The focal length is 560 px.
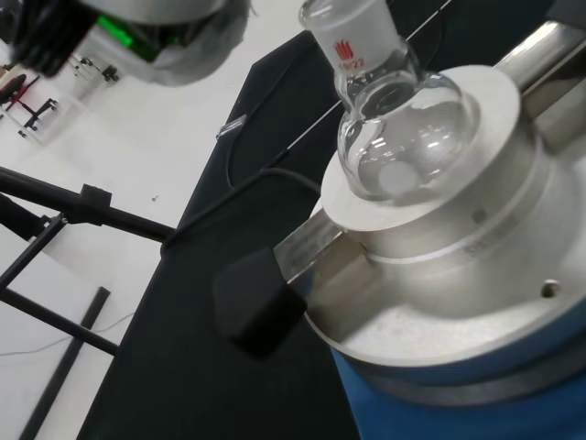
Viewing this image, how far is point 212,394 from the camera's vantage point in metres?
0.373

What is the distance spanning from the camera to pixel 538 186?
178 mm

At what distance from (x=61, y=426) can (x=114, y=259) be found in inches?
30.27

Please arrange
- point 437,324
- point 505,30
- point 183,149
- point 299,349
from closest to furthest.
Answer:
1. point 437,324
2. point 299,349
3. point 505,30
4. point 183,149

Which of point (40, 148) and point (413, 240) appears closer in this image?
point (413, 240)

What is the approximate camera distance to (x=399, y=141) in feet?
0.581

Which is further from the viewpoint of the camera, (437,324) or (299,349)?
(299,349)

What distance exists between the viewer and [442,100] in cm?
17.3

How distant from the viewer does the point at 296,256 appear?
0.213m

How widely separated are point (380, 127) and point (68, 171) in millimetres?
3808

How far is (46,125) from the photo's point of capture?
477.9cm

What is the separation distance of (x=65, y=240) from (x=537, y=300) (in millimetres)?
2983

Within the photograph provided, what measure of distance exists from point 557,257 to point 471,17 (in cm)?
36.3

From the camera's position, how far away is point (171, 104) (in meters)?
3.224

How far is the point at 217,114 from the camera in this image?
2.670 m

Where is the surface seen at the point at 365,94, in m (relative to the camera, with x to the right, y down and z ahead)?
(0.022, -0.039, 0.174)

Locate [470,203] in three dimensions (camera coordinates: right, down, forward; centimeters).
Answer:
(5.4, -0.6, 17.3)

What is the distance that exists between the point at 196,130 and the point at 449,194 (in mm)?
2621

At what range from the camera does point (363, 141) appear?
18.4cm

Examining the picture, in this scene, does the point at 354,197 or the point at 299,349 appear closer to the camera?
the point at 354,197

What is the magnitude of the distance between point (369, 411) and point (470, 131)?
0.114 meters

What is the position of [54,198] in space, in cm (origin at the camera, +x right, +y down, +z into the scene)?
(-24.3, -2.3, 56.8)

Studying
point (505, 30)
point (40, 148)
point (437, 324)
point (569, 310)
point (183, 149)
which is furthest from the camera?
point (40, 148)
